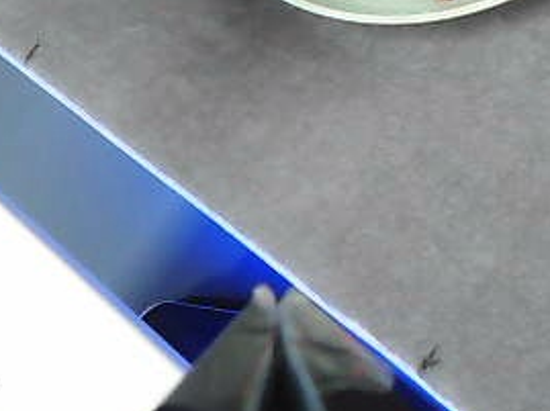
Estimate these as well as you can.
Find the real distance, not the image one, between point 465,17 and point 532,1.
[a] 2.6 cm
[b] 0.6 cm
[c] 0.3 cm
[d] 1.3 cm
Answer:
[a] 2.6 cm
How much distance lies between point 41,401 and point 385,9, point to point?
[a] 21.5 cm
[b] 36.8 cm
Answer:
[a] 21.5 cm
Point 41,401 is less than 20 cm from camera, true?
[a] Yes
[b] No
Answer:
[b] No
